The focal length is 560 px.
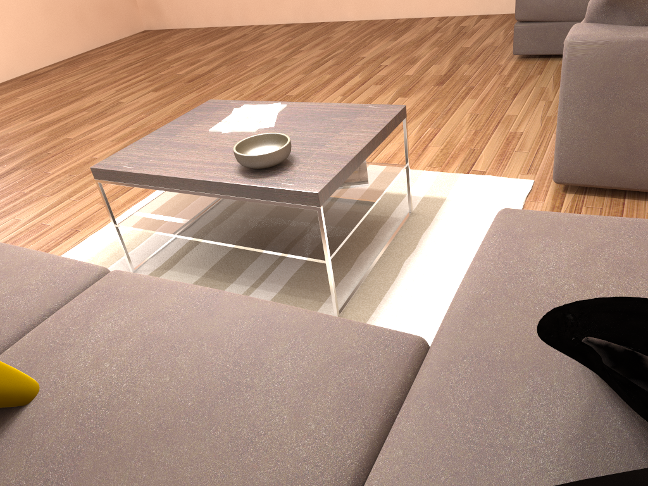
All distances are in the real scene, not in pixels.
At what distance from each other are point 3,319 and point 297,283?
3.86 feet

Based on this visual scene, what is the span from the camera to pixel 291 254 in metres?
2.13

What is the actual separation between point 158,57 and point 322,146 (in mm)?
5341

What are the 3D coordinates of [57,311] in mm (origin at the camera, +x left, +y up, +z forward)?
(720, -185, 1515)

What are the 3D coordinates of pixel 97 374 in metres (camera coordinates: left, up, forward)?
(0.50, -0.29, 1.24)

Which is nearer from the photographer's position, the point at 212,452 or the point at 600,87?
the point at 212,452

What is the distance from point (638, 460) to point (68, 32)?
8382mm

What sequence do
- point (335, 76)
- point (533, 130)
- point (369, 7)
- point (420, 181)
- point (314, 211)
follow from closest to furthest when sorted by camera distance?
1. point (314, 211)
2. point (420, 181)
3. point (533, 130)
4. point (335, 76)
5. point (369, 7)

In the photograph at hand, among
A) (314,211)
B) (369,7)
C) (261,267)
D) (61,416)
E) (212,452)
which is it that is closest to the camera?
(212,452)

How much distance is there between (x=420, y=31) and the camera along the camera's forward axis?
6.10 m

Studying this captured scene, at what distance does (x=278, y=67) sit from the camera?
5627 millimetres

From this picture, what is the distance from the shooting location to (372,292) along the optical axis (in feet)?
7.52

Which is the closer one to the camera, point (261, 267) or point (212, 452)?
point (212, 452)

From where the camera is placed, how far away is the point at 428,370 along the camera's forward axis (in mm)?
1151

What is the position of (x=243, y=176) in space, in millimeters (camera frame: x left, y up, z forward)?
(298, 249, 2089)

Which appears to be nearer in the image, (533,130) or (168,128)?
(168,128)

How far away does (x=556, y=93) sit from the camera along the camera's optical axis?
3932mm

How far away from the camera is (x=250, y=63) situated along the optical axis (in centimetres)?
593

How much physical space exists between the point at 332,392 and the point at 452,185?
2.06 m

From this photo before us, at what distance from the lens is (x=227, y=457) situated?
3.34 feet

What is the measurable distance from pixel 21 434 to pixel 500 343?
0.99m

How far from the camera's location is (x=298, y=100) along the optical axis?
182 inches

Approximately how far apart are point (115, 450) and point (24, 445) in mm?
204
